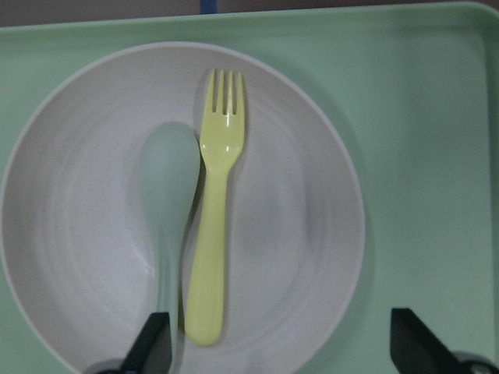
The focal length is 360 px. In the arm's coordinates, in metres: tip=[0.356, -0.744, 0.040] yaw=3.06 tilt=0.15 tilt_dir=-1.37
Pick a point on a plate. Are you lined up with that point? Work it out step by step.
Plate: at (76, 251)
Going straight down, the gripper lands at: (276, 289)
Offset right in the image ~ -0.118 m
Offset up in the image ~ 0.025 m
Image right, in the arm's axes = (cos(yaw), sin(yaw)) = (cos(3.06), sin(3.06)) = (-0.997, 0.082)
Image up, in the arm's axes = (-sin(yaw), cos(yaw)) = (-0.082, -0.997)
Move = offset right * image right + offset up * image up = -0.118 * (-0.997, 0.082) + 0.025 * (-0.082, -0.997) = (0.116, -0.035) m
Goal = tip + move = (0.356, -0.744) + (0.116, -0.035) = (0.472, -0.779) m
Length of the move = sqrt(0.116**2 + (-0.035)**2) = 0.121 m
Lined up (within 0.02 m)? 0.121 >= 0.02, so no
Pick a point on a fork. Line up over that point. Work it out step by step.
Fork: at (222, 128)
Going straight down, the gripper lands at: (276, 289)
Offset right in the image ~ -0.028 m
Offset up in the image ~ 0.093 m
Image right, in the arm's axes = (cos(yaw), sin(yaw)) = (cos(3.06), sin(3.06)) = (-0.997, 0.082)
Image up, in the arm's axes = (-sin(yaw), cos(yaw)) = (-0.082, -0.997)
Move = offset right * image right + offset up * image up = -0.028 * (-0.997, 0.082) + 0.093 * (-0.082, -0.997) = (0.020, -0.095) m
Goal = tip + move = (0.356, -0.744) + (0.020, -0.095) = (0.376, -0.839) m
Length of the move = sqrt(0.020**2 + (-0.095)**2) = 0.097 m
Already lined up (within 0.02 m)? 0.097 >= 0.02, so no
